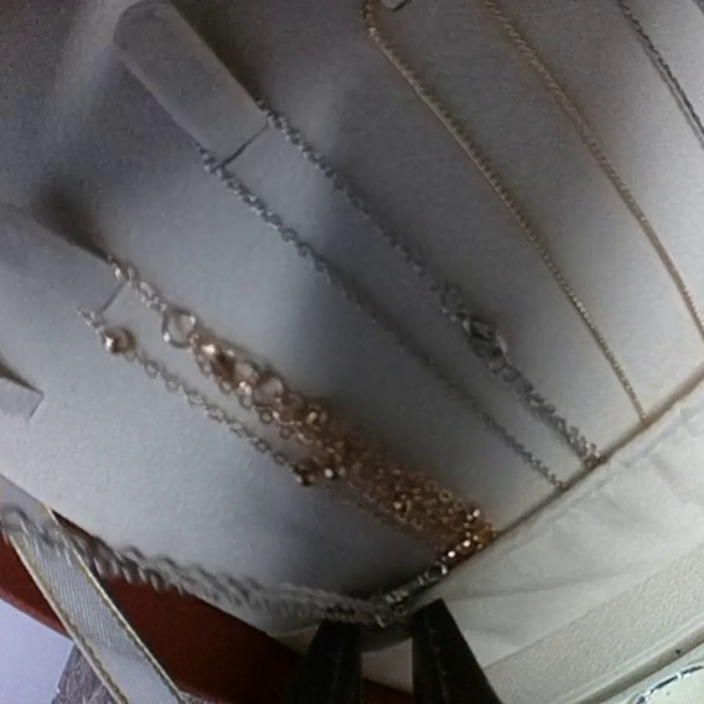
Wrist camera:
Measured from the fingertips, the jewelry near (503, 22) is 105 mm away.
